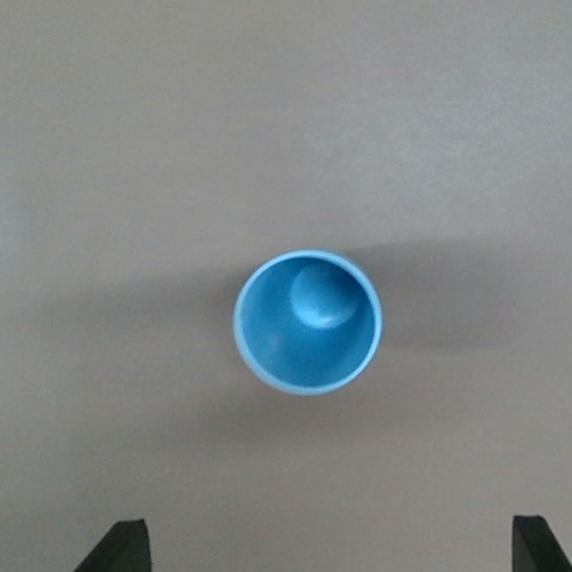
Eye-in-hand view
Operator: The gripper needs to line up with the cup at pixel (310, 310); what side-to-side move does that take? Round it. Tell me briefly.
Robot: Maybe 3cm left.
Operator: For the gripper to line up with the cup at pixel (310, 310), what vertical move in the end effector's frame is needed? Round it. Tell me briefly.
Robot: 2cm up in the tool frame.
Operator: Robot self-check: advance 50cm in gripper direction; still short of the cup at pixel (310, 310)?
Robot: no
